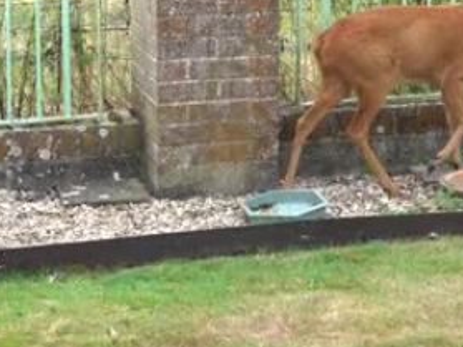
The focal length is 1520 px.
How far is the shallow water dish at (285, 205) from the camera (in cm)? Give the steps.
Edge pixels: (242, 208), (327, 200)
True span ~ 37.6 cm
Apparent span = sqrt((327 - 242)**2 + (208 - 200)**2) = 85 px
Distance from the camera = focal length * true span / apparent span = 1520 * 37.6 / 85 = 672.4 cm
